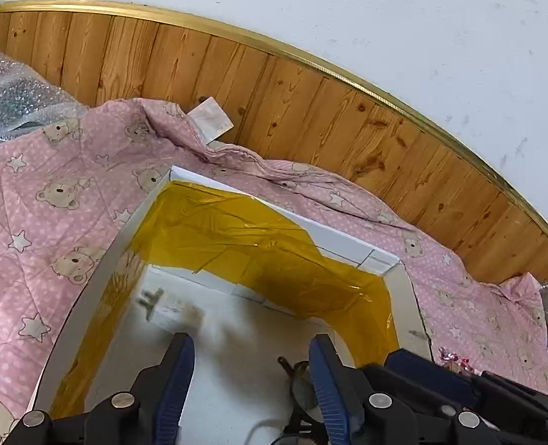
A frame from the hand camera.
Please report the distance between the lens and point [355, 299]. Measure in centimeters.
Looks like 31 cm.
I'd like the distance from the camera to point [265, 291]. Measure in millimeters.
That's 312 mm.
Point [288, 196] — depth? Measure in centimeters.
About 50 cm.
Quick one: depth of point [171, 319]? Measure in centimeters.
I'd say 26 cm.
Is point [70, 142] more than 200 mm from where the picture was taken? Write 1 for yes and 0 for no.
1
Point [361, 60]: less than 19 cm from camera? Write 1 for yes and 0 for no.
0
